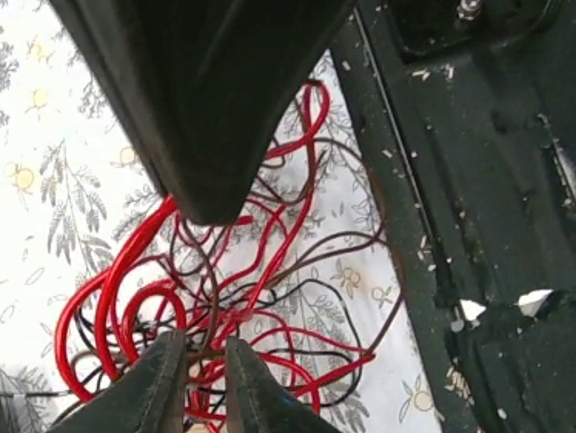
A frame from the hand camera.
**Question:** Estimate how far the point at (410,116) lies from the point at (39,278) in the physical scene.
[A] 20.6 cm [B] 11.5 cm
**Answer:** [A]

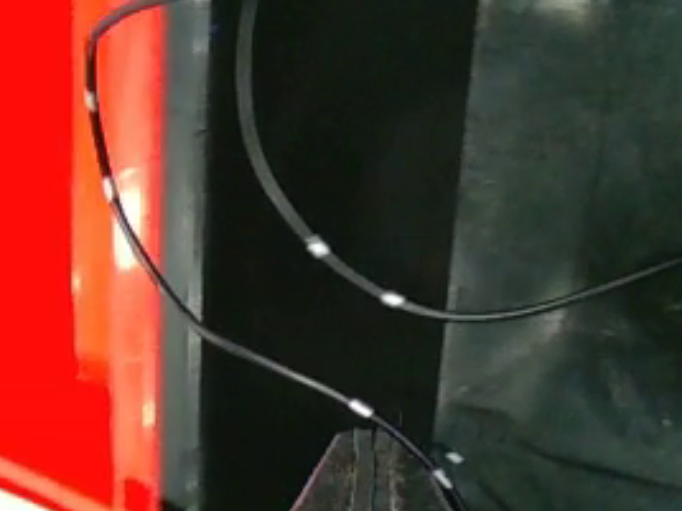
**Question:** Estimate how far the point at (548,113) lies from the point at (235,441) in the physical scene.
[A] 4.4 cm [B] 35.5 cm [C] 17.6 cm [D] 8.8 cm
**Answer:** [D]

